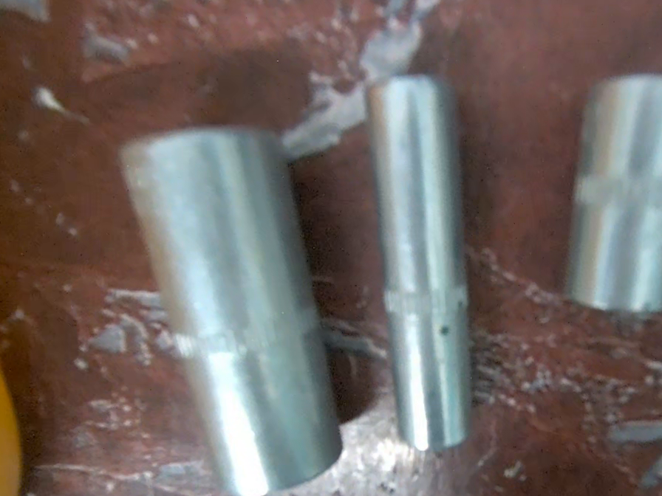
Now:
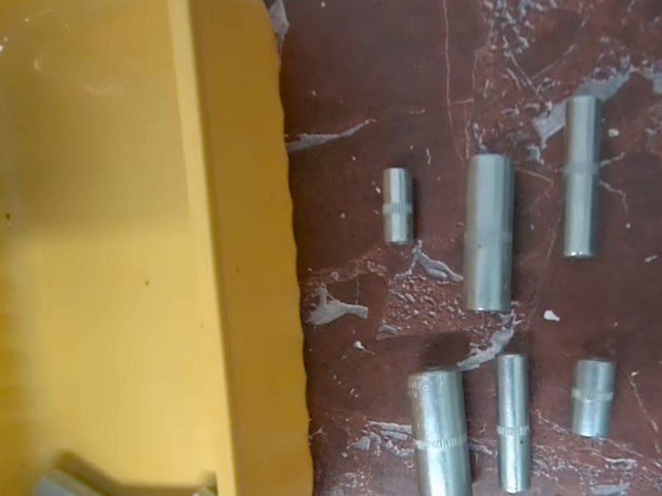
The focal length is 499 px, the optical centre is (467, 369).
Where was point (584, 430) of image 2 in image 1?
[600, 295]
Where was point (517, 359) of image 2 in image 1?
[424, 97]
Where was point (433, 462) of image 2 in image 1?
[221, 386]
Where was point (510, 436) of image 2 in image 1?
[413, 316]
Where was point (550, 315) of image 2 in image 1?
out of view
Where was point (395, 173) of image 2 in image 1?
out of view
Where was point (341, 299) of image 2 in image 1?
out of view
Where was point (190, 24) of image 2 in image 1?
out of view
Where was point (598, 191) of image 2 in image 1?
out of view
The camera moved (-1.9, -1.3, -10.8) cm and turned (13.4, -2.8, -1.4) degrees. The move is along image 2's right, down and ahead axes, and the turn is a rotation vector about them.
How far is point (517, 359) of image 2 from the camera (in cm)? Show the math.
Match in image 1: (424, 97)
Lens distortion: small, but non-square pixels can throw off triangulation
Depth by eye ≈ 17.5 cm
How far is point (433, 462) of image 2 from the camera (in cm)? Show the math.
Match in image 1: (221, 386)
Lens distortion: small, but non-square pixels can throw off triangulation
Depth by eye ≈ 17.8 cm
